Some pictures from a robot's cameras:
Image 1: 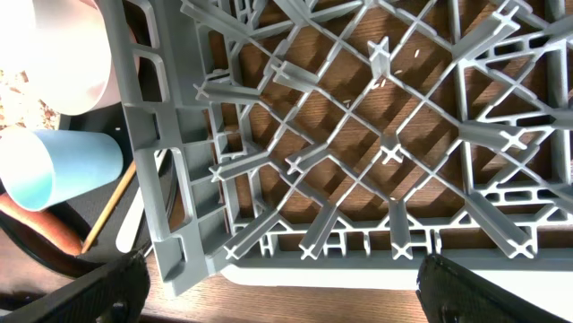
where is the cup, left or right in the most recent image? left
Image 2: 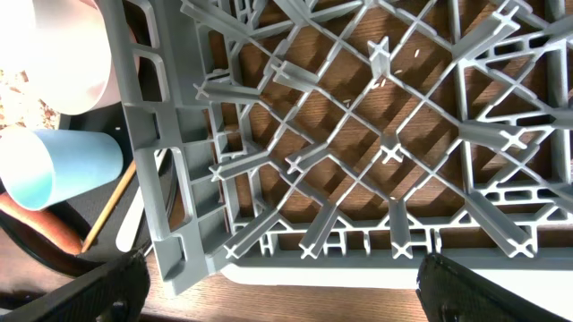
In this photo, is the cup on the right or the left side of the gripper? left
